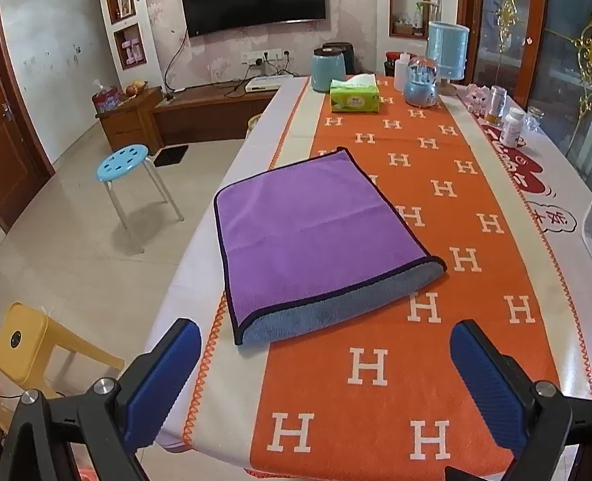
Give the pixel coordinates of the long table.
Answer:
(569, 198)

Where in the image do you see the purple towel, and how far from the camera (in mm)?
(314, 238), 469 mm

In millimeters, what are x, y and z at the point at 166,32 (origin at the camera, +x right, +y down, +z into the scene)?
(-1136, -1724, 1981)

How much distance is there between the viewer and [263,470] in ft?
0.868

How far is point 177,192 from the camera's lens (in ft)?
6.273

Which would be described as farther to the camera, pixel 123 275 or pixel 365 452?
pixel 123 275

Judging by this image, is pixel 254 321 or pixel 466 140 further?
pixel 466 140

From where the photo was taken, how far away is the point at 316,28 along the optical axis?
1904 millimetres

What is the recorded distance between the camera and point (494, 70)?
3.630ft

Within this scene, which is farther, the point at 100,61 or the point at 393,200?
the point at 100,61

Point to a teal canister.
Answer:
(327, 70)

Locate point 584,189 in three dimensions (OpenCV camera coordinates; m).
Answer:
(0.710, -0.127, 0.500)

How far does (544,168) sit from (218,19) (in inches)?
92.68

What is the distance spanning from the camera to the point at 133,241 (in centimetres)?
163.7

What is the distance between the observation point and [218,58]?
2.164 metres

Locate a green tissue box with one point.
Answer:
(355, 96)

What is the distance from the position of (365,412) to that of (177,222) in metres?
1.642

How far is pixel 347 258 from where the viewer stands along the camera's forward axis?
0.436 metres

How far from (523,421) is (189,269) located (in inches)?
18.27

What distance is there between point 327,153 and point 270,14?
1.919 metres

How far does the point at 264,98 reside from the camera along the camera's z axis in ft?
6.584

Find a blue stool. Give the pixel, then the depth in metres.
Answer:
(123,158), 1.387 metres
